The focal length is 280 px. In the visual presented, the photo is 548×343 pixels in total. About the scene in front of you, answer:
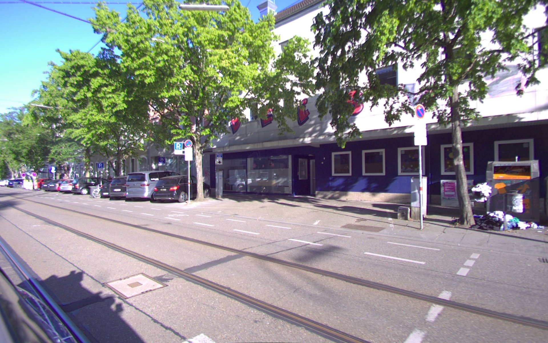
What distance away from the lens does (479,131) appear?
11632 millimetres

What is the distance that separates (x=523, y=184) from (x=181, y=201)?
14.8 meters

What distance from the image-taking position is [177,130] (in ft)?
63.9

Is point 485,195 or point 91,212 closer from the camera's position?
point 485,195

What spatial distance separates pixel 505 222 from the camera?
765 cm

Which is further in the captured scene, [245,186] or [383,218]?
[245,186]

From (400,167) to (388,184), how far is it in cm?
99

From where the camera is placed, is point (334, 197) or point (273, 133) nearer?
point (334, 197)

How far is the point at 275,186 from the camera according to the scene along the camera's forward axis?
1893 centimetres

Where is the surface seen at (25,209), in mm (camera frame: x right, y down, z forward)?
(-13128, 2024, 15304)

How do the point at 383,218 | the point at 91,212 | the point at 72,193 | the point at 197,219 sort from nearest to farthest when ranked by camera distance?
the point at 383,218 < the point at 197,219 < the point at 91,212 < the point at 72,193

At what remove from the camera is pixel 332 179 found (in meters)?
16.1

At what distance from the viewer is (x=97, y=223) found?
9786mm

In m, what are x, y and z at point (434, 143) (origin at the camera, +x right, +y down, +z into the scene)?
(7.37, -1.15, 12.71)

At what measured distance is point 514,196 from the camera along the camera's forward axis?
7.19 metres

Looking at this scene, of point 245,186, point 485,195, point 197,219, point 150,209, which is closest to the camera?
point 485,195

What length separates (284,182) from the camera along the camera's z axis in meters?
18.5

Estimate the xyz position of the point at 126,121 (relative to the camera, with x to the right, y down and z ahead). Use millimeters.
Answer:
(-8794, -2900, 17520)

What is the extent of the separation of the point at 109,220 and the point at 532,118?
49.1 ft

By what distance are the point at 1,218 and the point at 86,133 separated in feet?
47.0

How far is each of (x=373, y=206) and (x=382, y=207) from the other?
1.66ft

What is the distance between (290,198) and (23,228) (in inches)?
492

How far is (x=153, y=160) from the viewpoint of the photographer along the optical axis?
3073cm
